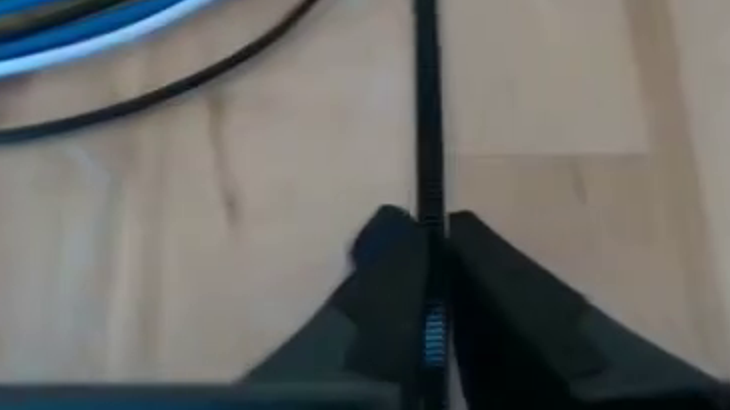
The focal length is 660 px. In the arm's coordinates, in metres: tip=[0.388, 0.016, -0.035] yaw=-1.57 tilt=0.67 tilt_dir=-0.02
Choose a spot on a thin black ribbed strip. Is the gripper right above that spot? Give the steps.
Thin black ribbed strip: pixel (427, 51)
Where the gripper would land: (439, 260)
Error right in the image ≈ -0.001 m
Error up in the image ≈ 0.039 m
Image right, in the arm's axes = (cos(yaw), sin(yaw)) = (cos(-1.57), sin(-1.57)) = (0.001, -1.000)
Image up, in the arm's axes = (-sin(yaw), cos(yaw)) = (1.000, 0.001)
Move = error right * image right + error up * image up = -0.001 * (0.001, -1.000) + 0.039 * (1.000, 0.001) = (0.039, 0.001) m
Target = tip + move = (0.388, 0.016) + (0.039, 0.001) = (0.427, 0.017) m
Distance to move = sqrt(0.039^2 + 0.001^2) = 0.039 m
Lined up (within 0.02 m)? 0.039 >= 0.02, so no
